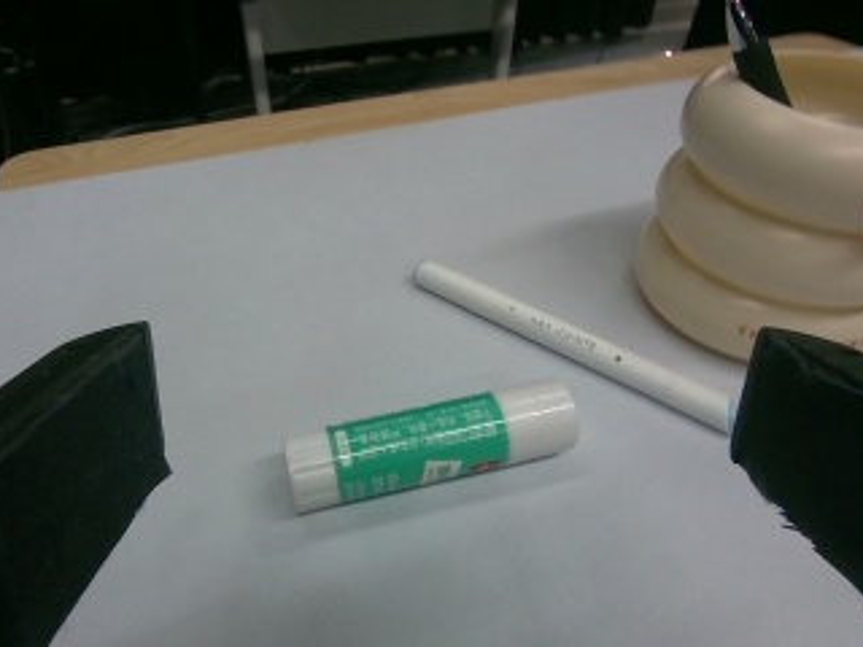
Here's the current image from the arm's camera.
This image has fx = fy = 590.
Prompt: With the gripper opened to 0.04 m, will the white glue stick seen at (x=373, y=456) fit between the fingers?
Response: yes

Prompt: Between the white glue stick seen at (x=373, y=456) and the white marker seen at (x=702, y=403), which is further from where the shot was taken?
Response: the white marker

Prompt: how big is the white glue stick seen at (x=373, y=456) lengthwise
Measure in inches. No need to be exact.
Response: 4 in

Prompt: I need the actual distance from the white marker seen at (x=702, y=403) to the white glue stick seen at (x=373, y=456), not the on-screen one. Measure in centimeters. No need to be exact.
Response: 12 cm

